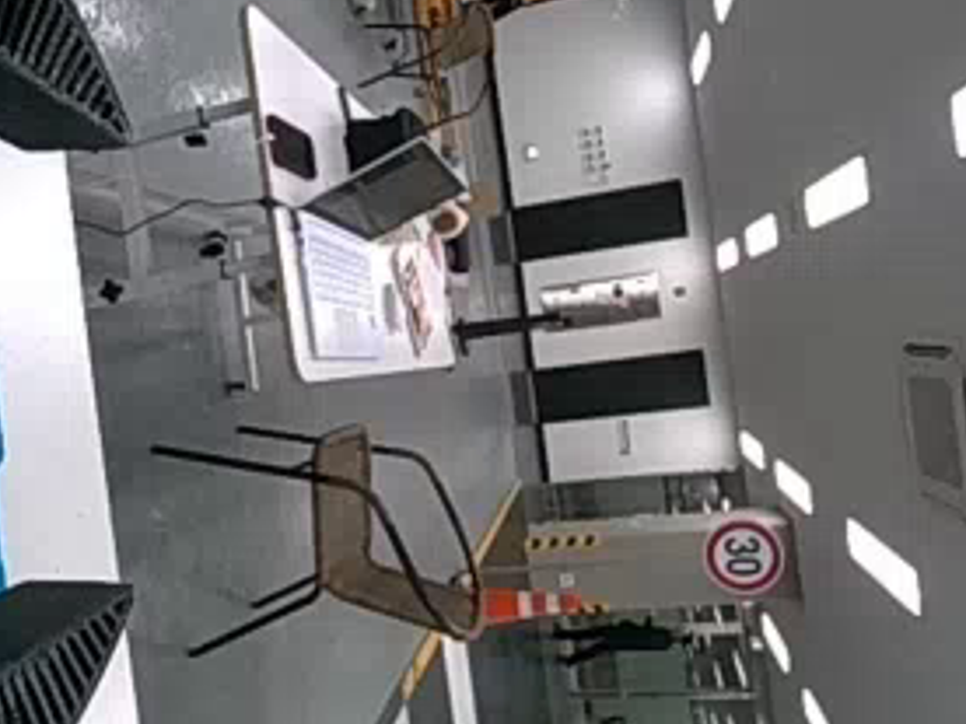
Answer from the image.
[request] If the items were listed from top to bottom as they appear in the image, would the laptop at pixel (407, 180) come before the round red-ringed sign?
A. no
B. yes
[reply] B.
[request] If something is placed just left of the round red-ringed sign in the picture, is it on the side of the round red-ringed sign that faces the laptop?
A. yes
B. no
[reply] A.
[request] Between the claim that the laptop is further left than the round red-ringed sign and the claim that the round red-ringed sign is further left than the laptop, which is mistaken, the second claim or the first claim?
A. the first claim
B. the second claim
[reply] B.
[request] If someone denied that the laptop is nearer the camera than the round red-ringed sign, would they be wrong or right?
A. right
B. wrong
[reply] B.
